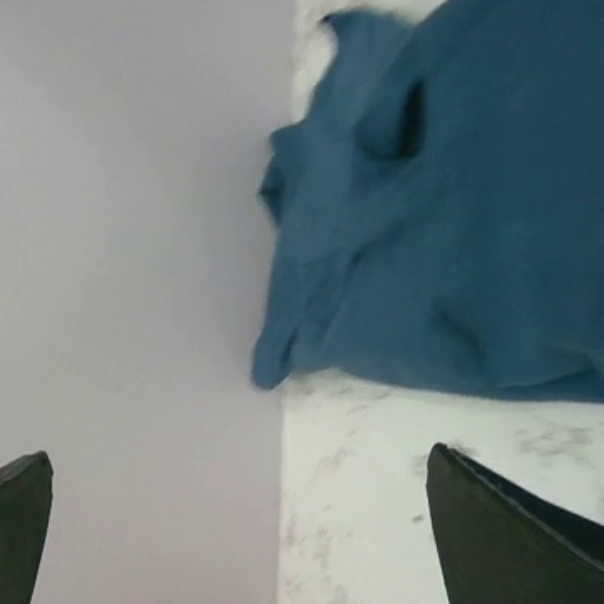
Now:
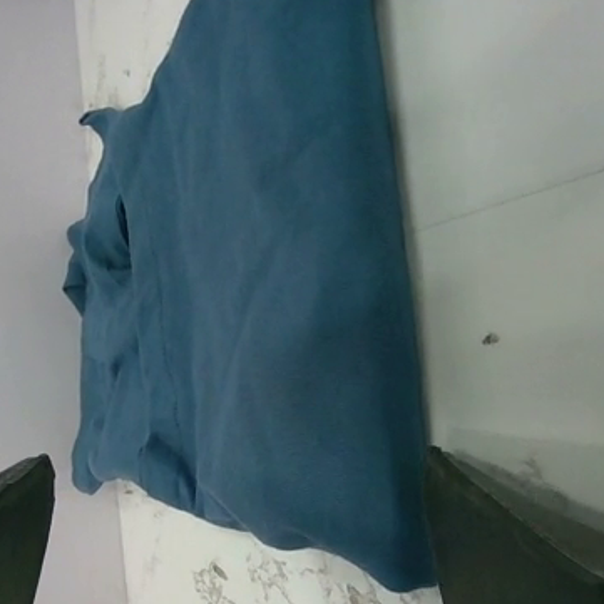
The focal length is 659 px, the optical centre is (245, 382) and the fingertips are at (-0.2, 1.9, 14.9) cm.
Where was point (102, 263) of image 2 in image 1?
[367, 153]
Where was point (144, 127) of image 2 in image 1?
[481, 11]
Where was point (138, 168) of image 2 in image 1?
[459, 52]
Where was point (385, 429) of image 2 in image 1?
out of view
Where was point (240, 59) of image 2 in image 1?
out of view
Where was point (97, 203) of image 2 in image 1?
[376, 93]
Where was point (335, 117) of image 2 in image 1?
out of view
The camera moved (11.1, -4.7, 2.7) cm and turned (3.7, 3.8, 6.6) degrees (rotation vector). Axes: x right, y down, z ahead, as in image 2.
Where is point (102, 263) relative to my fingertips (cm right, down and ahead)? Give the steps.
In image 1: (367, 153)
Lens distortion: small
Corrected for the turn = (367, 153) rotated by (-3.7, -3.8, -6.6) degrees = (297, 192)
Parallax in x = 297 - 102 = 195 px
Pixels from centre = 297 - 245 = 52 px
Depth = (focal length · move right - pixels from centre · move ahead) / parallax = (659 · 11.1 - 52 · 2.7) / 195 = (7314.9 - 140.4) / 195 = 7174.5 / 195 = 36.8 cm
Right of the camera = (x - centre x) · depth / focal length = (102 - 245) · 36.8 / 659 = -8.0 cm
Down from the camera = (y - centre y) · depth / focal length = (263 - 382) · 36.8 / 659 = -6.6 cm
Offset = (right, down, depth) - fingertips = (-8.0, -6.6, 36.8) - (-0.2, 1.9, 14.9) = (-7.8, -8.5, 21.9) cm
Would closing now pinch that exact spot? no
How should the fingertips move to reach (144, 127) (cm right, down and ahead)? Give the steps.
In image 1: (481, 11)
Lens distortion: small
Corrected for the turn = (481, 11) rotated by (-3.7, -3.8, -6.6) degrees = (387, 51)
Parallax in x = 387 - 144 = 243 px
Pixels from centre = 387 - 245 = 142 px
Depth = (focal length · move right - pixels from centre · move ahead) / parallax = (659 · 11.1 - 142 · 2.7) / 243 = (7314.9 - 383.4) / 243 = 6931.5 / 243 = 28.5 cm
Right of the camera = (x - centre x) · depth / focal length = (144 - 245) · 28.5 / 659 = -4.4 cm
Down from the camera = (y - centre y) · depth / focal length = (127 - 382) · 28.5 / 659 = -11.0 cm
Offset = (right, down, depth) - fingertips = (-4.4, -11.0, 28.5) - (-0.2, 1.9, 14.9) = (-4.2, -12.9, 13.6) cm
Would closing now pinch that exact spot? no
